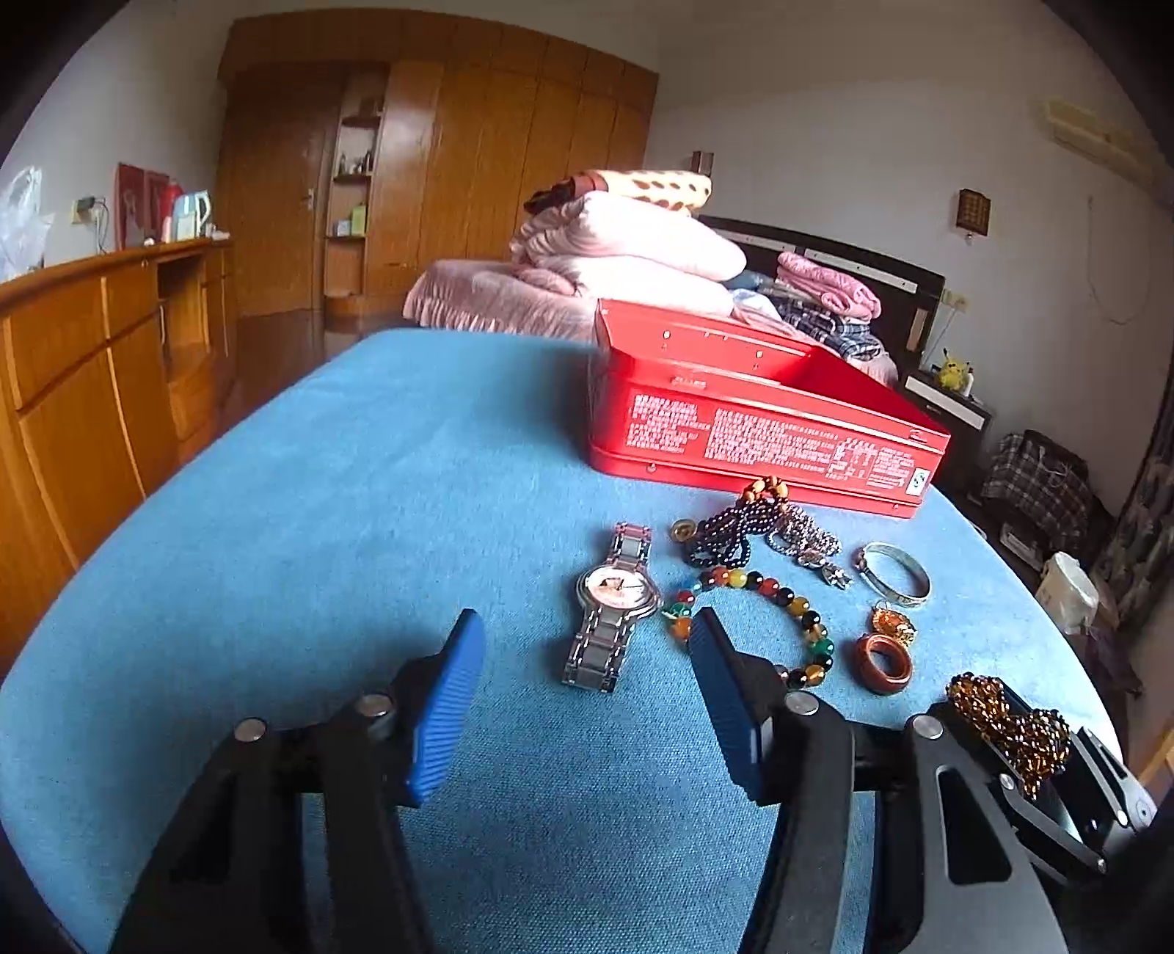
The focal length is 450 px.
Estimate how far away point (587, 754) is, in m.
0.112
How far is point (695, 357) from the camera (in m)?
0.429
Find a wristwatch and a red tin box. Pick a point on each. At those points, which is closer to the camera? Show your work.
Wristwatch: pixel (617, 591), depth: about 16.0 cm
Red tin box: pixel (698, 402), depth: about 22.3 cm
Depths: 16.0 < 22.3
Answer: wristwatch
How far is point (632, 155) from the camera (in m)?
3.128
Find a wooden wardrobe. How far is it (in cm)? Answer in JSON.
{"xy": [446, 160], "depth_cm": 246.4}
